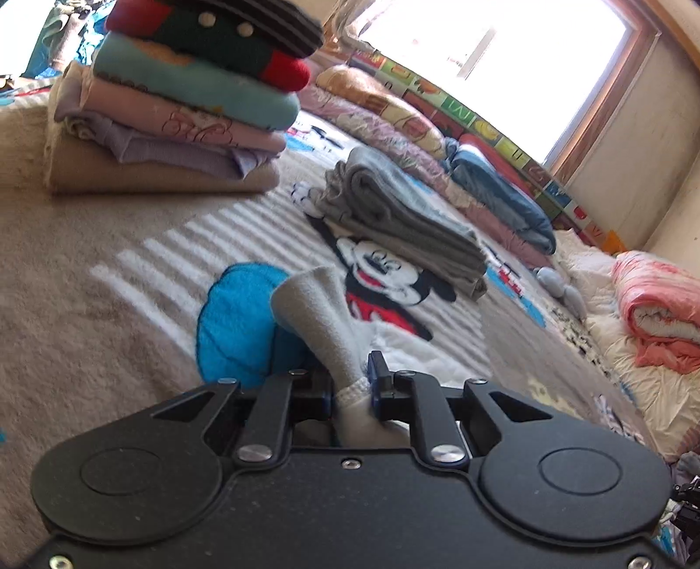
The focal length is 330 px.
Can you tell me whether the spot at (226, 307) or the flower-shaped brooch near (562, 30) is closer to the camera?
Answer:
I don't see a flower-shaped brooch.
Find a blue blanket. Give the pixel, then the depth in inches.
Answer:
(499, 193), 43.9 in
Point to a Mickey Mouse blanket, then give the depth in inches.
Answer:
(88, 285), 5.2 in
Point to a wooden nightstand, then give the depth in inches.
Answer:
The camera can't see the wooden nightstand from here.
